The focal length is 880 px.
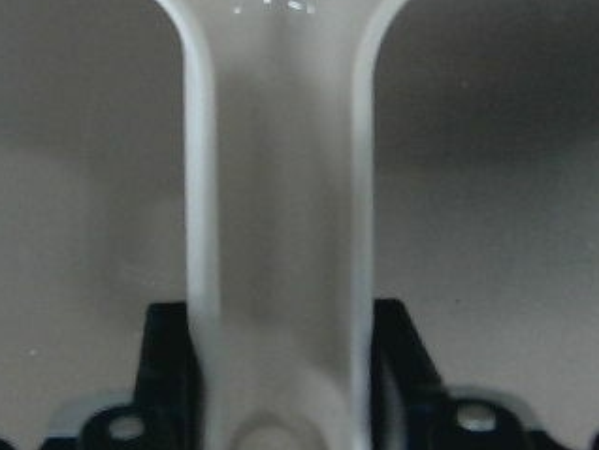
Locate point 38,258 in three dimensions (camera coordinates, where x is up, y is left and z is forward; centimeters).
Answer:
(-0.9, 6.6, 22.2)

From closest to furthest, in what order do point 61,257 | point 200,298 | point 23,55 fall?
point 200,298, point 23,55, point 61,257

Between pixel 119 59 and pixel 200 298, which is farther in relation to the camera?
pixel 119 59

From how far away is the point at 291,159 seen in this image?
6.10 inches

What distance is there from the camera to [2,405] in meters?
0.24

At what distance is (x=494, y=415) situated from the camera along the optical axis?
0.12 m

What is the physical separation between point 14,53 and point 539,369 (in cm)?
16.4

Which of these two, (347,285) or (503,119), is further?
(503,119)

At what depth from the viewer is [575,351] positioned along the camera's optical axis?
255 mm

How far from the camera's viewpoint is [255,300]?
0.16 meters

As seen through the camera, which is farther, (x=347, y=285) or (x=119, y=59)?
(x=119, y=59)

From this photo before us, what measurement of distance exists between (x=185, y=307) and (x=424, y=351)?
0.135 feet

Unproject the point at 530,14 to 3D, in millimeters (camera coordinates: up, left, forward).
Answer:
(51, -56, 216)

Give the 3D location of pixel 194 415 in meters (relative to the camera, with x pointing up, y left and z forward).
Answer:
(-0.032, 0.018, 0.152)

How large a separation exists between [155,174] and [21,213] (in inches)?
1.38

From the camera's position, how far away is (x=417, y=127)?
0.22m

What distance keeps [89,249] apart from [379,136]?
79mm

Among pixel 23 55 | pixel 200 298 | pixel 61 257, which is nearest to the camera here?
pixel 200 298

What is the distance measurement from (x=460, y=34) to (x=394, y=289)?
69mm

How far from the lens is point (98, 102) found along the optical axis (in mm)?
208

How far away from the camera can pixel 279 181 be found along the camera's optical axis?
15.5 cm

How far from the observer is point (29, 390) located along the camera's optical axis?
0.24 meters
